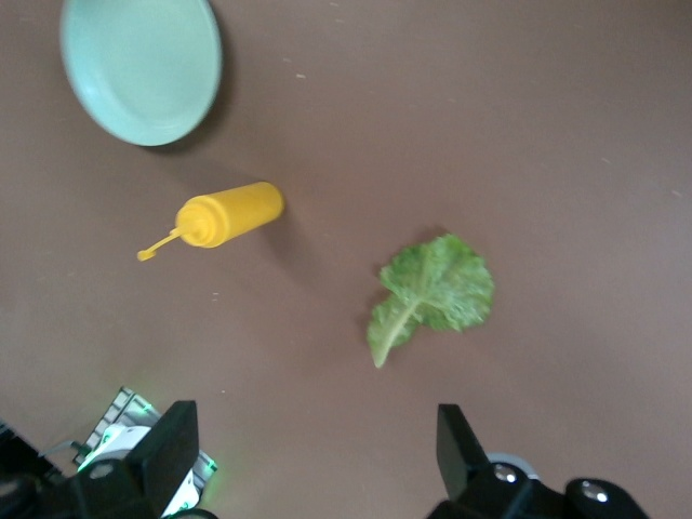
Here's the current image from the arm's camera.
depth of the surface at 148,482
11.4cm.
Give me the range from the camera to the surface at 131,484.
10.4cm.
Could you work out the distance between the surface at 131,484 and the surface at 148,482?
1.1cm.
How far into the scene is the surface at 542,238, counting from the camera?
43.5cm.
